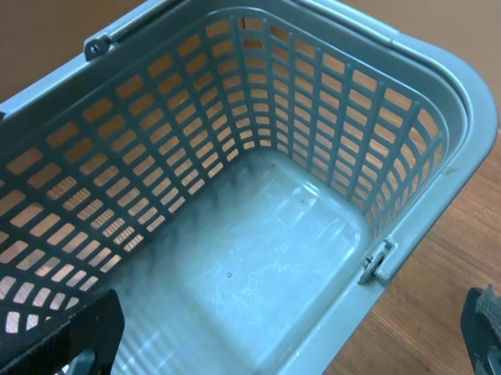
1. Is the gripper going to be short of the basket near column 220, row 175 even after moving 0.6 m in the direction it points? Yes or no?
No.
2. right of the claw: the basket? Yes or no?
No.
